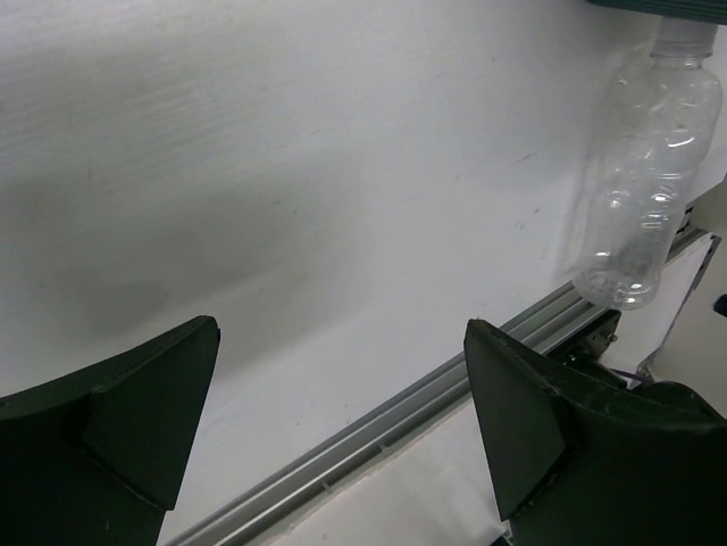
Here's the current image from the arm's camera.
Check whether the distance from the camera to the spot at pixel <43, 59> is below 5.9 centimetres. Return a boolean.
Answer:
False
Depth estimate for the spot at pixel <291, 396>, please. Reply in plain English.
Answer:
About 28 centimetres from the camera.
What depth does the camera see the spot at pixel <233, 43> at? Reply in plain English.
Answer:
About 16 centimetres.
